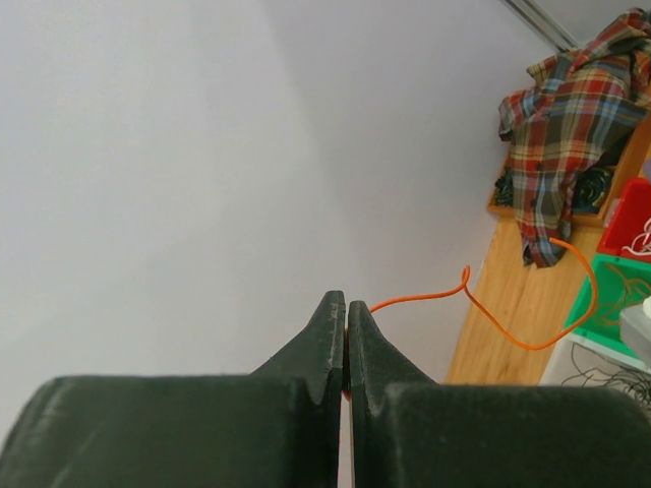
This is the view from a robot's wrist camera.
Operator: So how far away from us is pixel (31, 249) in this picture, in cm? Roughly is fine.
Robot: 59 centimeters.
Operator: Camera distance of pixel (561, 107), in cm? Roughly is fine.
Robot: 67 centimeters.
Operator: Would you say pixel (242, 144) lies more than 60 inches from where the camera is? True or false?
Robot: False.
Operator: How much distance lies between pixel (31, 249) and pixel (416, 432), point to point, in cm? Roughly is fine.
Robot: 69 centimeters.
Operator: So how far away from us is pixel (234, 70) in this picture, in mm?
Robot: 689 millimeters.
